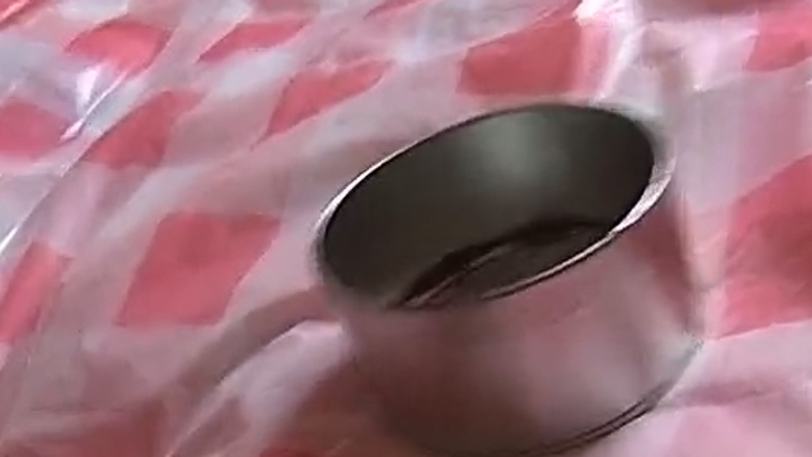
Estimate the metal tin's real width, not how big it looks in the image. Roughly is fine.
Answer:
Approx. 84mm
